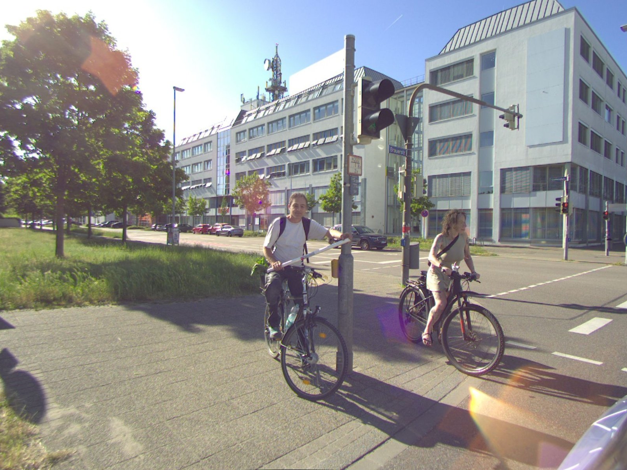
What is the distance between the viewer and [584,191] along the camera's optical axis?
3488 centimetres

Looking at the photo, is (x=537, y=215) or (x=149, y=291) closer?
(x=149, y=291)

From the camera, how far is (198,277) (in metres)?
8.77

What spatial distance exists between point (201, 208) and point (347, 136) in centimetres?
6162

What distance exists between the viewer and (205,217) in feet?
257

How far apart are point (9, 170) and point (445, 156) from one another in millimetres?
36410

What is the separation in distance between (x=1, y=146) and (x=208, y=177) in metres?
64.5

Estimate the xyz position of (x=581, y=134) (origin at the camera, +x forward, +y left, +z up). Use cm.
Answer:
(3321, -2205, 802)

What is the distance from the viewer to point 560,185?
3426cm

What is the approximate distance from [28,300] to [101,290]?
3.61ft

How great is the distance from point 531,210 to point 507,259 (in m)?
18.9

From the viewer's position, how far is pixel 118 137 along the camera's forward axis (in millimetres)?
15569

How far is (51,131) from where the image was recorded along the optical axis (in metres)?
12.6

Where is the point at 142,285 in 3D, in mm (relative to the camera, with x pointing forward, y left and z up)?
(7352, 3307, -933)

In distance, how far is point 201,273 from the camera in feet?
30.0

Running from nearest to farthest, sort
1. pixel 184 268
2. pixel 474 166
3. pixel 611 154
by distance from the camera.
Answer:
pixel 184 268
pixel 474 166
pixel 611 154

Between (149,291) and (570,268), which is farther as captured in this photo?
(570,268)

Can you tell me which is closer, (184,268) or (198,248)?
(184,268)

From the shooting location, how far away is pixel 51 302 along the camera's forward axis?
611cm

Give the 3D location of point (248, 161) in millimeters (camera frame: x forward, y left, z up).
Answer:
(65874, 11212, 12126)

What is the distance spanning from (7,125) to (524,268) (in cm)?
1925

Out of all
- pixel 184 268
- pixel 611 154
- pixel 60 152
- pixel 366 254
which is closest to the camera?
pixel 184 268

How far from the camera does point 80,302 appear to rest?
639cm
